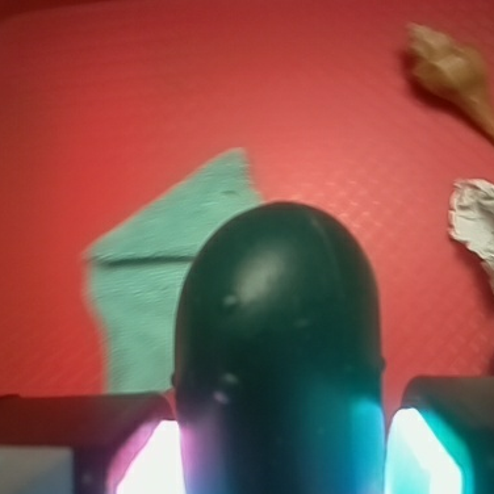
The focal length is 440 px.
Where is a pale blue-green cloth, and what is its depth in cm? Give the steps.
Position in the image: (138, 264)
Opposite edges: (107, 362), (204, 165)
Span in the image = √((204 - 107)² + (362 - 165)²) = 220 px
Physical span ≈ 10.7 cm
Distance = focal length × physical span / span in the image = 440 × 10.7 / 220 = 21.4 cm
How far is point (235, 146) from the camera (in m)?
0.215
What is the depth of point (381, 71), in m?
0.217
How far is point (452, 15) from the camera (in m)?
0.217
